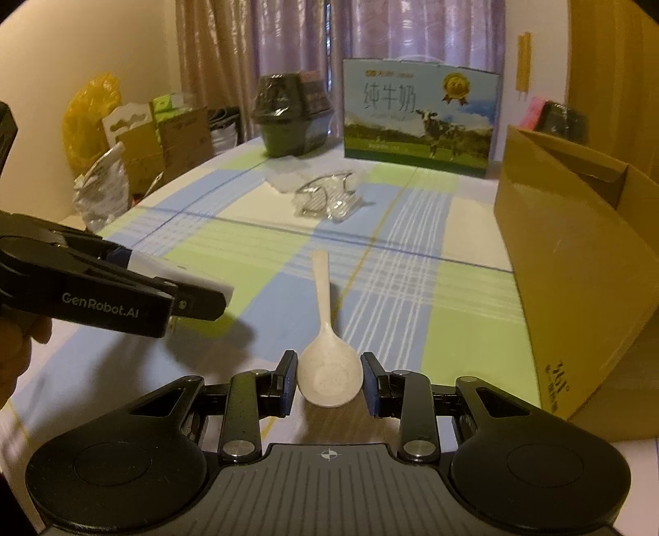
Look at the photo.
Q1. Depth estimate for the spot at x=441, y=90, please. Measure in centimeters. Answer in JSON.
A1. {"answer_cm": 40.8}

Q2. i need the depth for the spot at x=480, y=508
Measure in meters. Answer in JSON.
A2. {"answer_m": 0.037}

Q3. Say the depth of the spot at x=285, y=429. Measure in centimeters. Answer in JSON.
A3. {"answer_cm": 16.7}

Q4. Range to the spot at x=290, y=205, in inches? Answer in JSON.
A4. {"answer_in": 15.8}

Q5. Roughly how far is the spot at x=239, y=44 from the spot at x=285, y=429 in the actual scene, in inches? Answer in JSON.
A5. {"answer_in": 66.7}

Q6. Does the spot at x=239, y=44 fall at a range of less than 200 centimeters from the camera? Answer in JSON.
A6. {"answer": true}

